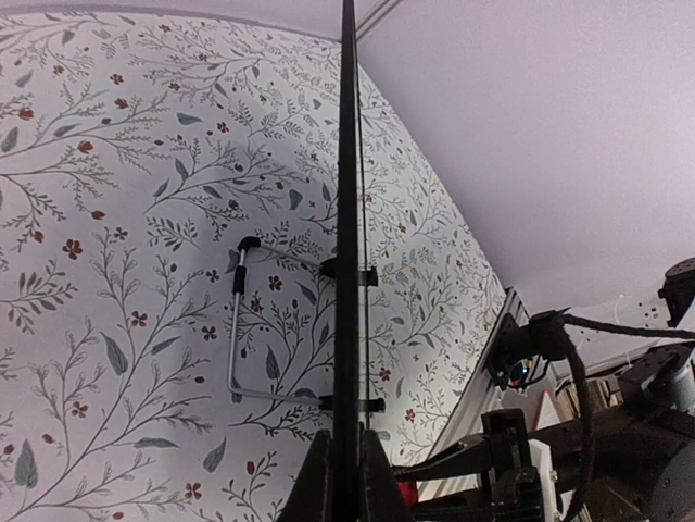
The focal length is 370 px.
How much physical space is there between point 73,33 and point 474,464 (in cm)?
58.2

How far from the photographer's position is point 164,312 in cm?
27.7

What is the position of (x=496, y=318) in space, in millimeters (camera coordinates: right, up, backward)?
(305, -124, -693)

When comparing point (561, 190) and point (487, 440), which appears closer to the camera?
point (487, 440)

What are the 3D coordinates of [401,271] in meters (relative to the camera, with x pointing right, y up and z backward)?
(0.082, -0.022, -0.531)

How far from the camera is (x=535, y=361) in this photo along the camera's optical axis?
28.02 inches

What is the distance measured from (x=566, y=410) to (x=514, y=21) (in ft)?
3.08

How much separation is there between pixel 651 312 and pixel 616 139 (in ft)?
1.24

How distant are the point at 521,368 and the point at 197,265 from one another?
0.63 metres

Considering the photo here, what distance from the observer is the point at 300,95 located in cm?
55.8

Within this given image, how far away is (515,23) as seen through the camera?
620 millimetres

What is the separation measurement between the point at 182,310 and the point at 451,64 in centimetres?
75.0

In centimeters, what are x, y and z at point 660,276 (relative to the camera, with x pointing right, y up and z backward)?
(67.9, -4.5, -59.3)

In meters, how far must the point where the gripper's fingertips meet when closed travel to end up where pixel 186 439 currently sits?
0.21

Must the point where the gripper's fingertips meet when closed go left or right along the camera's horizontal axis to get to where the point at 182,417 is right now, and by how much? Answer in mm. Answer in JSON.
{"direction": "left", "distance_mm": 125}

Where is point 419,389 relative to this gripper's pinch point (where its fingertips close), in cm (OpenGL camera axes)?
(9.6, -11.9, -35.3)

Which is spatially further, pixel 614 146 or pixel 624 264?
pixel 624 264

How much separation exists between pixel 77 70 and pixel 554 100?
0.80 m

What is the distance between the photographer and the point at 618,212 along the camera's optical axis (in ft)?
2.04

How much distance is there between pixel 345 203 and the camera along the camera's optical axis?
0.11m

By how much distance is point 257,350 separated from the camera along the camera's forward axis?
322 millimetres

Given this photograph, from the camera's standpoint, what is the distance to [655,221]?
0.58 m

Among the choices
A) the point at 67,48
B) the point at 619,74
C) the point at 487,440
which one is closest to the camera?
the point at 487,440

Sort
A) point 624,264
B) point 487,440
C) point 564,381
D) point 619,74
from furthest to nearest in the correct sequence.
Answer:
point 564,381 > point 624,264 > point 619,74 > point 487,440

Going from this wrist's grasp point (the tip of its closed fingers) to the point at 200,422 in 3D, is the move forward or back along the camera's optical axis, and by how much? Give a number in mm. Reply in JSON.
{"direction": "forward", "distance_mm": 163}

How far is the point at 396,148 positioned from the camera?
0.71 metres
